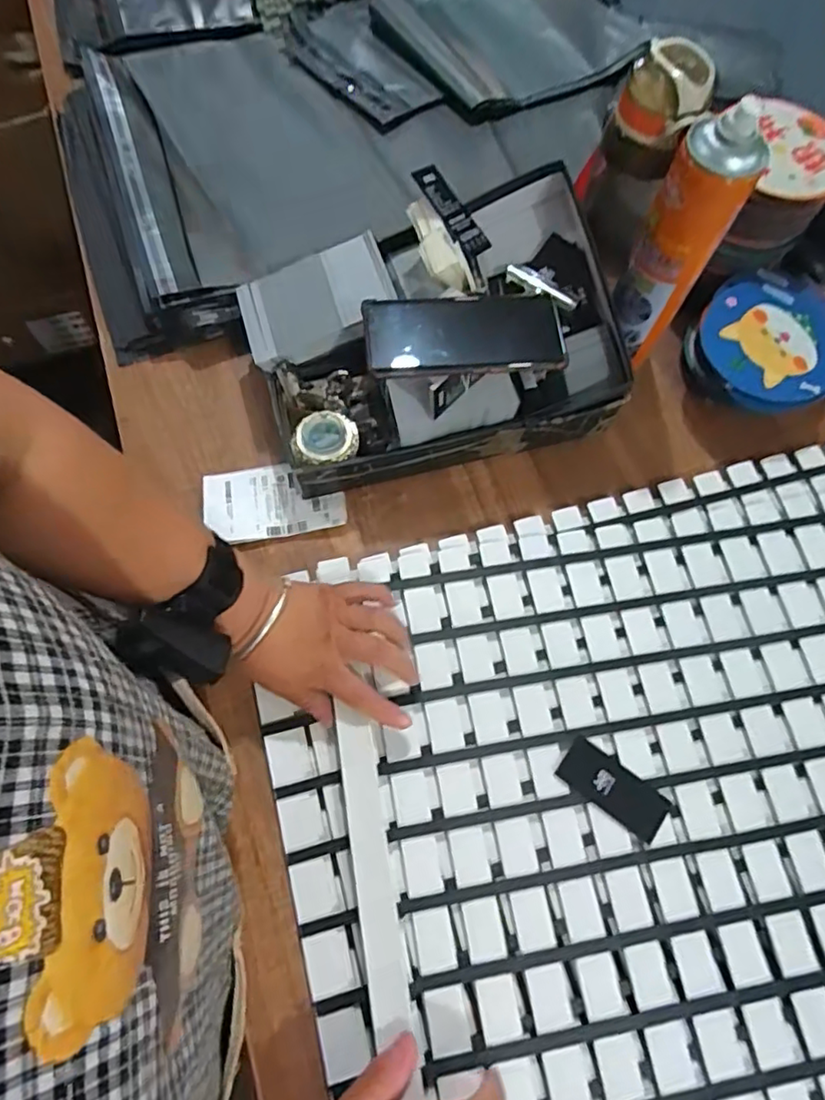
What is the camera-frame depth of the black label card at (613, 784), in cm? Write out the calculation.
Edges: (565, 753), (662, 825)
True size parallel to the image plane ≈ 9.9 cm
Apparent size = √((662 − 565)² + (825 − 753)²) = 121 px
Focal length ≈ 620 px
Depth = focal length × true size ÷ apparent size = 620 × 9.9 ÷ 121 = 50.7 cm
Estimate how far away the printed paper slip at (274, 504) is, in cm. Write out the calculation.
Edges: (201, 515), (344, 494)
True size parallel to the image plane ≈ 14.0 cm
Apparent size = √((344 − 201)² + (515 − 494)²) = 145 px
Depth = focal length × true size ÷ apparent size = 620 × 14.0 ÷ 145 = 59.9 cm
